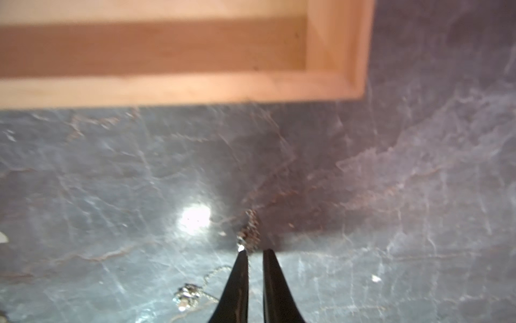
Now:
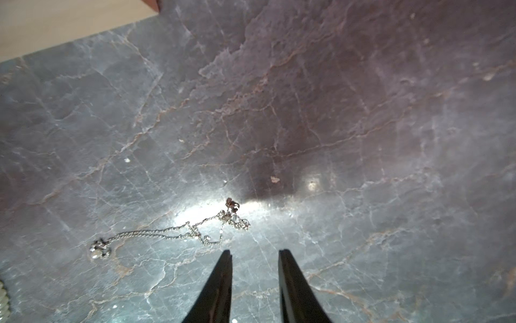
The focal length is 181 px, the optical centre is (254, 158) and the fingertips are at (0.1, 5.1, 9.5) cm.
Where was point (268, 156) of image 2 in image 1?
[378, 256]
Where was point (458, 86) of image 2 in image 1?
out of view
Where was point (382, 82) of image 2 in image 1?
[512, 210]
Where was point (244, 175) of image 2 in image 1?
[346, 270]
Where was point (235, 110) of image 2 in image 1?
[360, 207]
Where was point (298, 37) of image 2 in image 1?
[449, 154]
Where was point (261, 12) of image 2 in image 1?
[421, 123]
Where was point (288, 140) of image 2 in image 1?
[404, 245]
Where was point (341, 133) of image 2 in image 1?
[457, 248]
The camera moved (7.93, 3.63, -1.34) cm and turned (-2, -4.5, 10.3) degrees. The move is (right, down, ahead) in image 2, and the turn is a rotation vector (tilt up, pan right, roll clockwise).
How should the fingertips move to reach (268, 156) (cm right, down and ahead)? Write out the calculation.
Same point in image 1: (378, 256)
Lens distortion: small
Corrected for the turn = (378, 256) rotated by (2, 4.5, -10.3) degrees = (414, 228)
Shift in x = 414 - 268 = 146 px
Pixels from centre = 414 - 254 = 160 px
Depth = (focal length × move right - pixels from centre × move ahead) / shift = (181 × 7.93 - 160 × (-1.34)) / 146 = (1435.33 - (-214.4)) / 146 = 1649.73 / 146 = 11.3 cm
Right of the camera = (x - centre x) × depth / focal length = (268 - 254) × 11.3 / 181 = 0.9 cm
Down from the camera = (y - centre y) × depth / focal length = (156 - 158) × 11.3 / 181 = -0.1 cm
Offset = (right, down, depth) - fingertips = (0.9, -0.1, 11.3) - (0.1, 5.1, 9.5) = (0.8, -5.2, 1.8) cm
Between the fingers? no
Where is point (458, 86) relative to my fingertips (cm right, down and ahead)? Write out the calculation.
Same point in image 1: out of view, so can't triangulate
Depth ≈ 10.0 cm
Right of the camera ≈ 11.3 cm
Down from the camera ≈ -3.7 cm
Offset = (right, down, depth) - fingertips = (11.3, -3.7, 10.0) - (0.1, 5.1, 9.5) = (11.2, -8.8, 0.5) cm
Between the fingers? no
